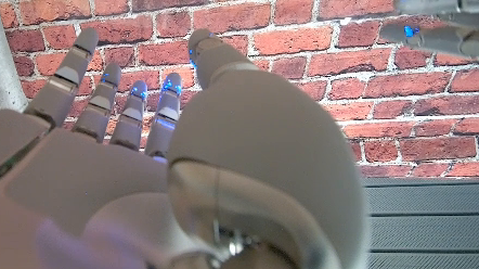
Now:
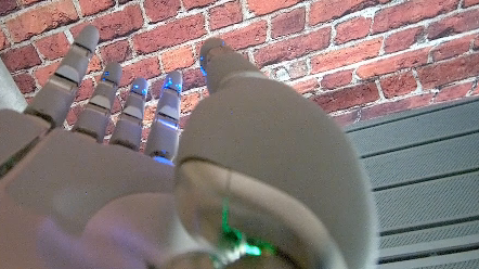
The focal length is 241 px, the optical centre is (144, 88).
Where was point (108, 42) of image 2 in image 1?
[114, 46]
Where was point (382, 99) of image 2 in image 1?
[363, 161]
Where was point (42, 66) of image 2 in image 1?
[45, 53]
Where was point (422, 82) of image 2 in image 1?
[402, 154]
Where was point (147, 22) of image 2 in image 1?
[156, 35]
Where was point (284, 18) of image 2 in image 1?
[285, 63]
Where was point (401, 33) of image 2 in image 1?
[390, 102]
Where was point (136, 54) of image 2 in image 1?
[138, 63]
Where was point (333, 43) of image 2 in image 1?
[326, 98]
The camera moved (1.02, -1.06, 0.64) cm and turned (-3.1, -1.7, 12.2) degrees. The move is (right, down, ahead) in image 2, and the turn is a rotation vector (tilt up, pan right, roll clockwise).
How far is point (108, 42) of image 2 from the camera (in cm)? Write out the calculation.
Same point in image 1: (114, 46)
Lens distortion: small
Corrected for the turn = (114, 46) rotated by (3.1, 1.7, -12.2) degrees = (111, 39)
Shift in x = 111 - 108 = 3 px, too small to triangulate
Depth: about 63.1 cm
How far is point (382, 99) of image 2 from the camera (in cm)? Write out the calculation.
Same point in image 1: (363, 161)
Lens distortion: small, but non-square pixels can throw off triangulation
Depth: about 68.4 cm
